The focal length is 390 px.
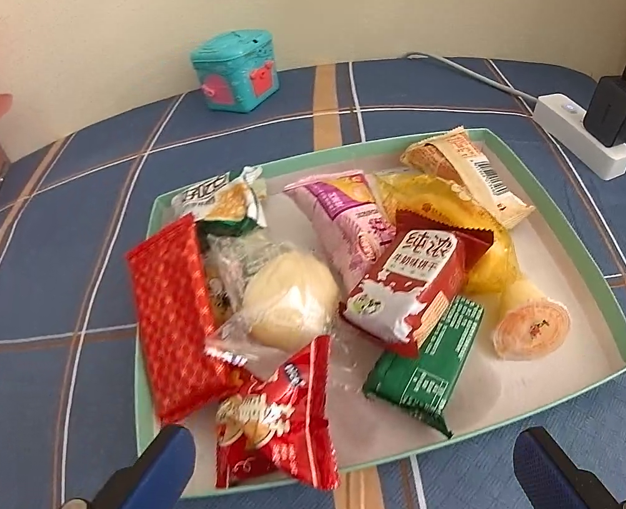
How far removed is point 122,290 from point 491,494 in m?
0.303

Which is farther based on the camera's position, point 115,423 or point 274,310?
point 115,423

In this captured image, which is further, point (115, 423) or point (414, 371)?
point (115, 423)

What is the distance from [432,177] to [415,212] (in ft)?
0.113

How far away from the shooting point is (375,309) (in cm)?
18.5

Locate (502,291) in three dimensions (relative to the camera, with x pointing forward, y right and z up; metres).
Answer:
(0.211, 0.114, -0.020)

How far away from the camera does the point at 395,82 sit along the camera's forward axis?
17.07 inches

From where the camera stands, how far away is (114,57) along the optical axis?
462mm

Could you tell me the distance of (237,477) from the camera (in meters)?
0.174

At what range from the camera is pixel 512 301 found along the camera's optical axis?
0.633ft

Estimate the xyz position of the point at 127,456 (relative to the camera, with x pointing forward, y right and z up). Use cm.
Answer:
(20.3, -12.4, -12.3)

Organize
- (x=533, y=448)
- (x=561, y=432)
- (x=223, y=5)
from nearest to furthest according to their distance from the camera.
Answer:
(x=533, y=448) < (x=561, y=432) < (x=223, y=5)

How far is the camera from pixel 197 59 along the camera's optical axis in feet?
1.296

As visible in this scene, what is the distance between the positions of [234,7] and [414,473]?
546mm

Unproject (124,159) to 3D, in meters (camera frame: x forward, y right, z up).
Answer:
(0.419, -0.228, 0.121)

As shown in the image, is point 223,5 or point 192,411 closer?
point 192,411

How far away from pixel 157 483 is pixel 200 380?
0.120 m

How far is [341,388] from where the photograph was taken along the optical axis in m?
0.212

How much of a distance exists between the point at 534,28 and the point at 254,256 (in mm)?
535

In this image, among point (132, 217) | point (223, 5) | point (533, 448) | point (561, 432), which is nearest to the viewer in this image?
point (533, 448)

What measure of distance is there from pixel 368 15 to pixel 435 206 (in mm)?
374

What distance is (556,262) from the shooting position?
24.0 cm

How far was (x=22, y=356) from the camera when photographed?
26.7 centimetres
